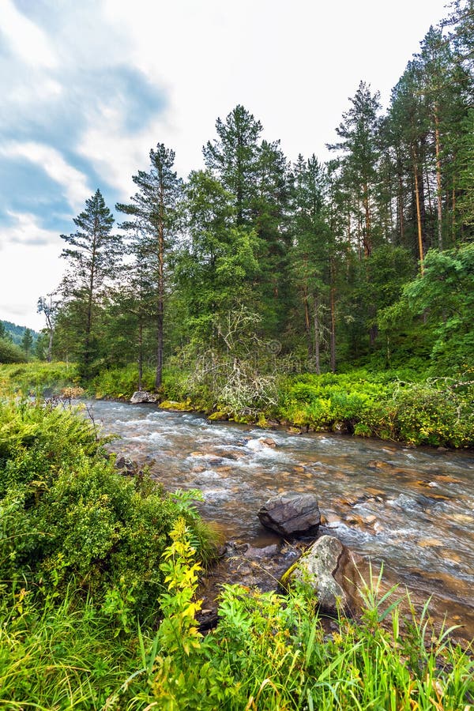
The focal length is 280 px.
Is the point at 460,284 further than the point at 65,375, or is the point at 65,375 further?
the point at 65,375

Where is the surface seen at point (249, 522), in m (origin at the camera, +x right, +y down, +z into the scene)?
(0.21, 2.81, 4.71)

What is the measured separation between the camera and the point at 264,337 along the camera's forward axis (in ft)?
58.3

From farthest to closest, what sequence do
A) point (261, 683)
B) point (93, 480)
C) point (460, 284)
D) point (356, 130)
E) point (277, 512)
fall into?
point (356, 130)
point (460, 284)
point (277, 512)
point (93, 480)
point (261, 683)

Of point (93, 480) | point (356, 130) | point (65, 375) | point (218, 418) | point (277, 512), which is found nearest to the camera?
point (93, 480)

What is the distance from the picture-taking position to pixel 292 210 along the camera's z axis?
2084 centimetres

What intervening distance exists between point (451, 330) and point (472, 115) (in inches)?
475

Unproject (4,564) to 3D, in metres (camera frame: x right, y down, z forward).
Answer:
(-1.84, 1.65, 2.21)

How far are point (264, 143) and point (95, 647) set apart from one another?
2425cm

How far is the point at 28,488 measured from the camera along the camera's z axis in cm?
277

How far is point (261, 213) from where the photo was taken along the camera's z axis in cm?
1883

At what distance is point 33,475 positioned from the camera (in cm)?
296

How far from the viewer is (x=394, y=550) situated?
13.3 ft

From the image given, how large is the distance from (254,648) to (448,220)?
27.3 metres

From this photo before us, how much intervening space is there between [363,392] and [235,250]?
971 cm

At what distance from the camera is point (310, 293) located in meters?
19.1

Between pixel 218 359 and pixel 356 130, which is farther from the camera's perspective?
pixel 356 130

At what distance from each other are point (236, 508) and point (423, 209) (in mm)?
31240

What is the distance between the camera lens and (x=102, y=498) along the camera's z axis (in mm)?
2896

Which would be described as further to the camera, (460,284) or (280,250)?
(280,250)

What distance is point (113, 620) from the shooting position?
7.39 feet

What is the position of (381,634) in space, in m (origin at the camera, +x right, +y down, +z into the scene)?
(0.95, 1.83, 1.84)

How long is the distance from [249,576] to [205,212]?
52.9 feet
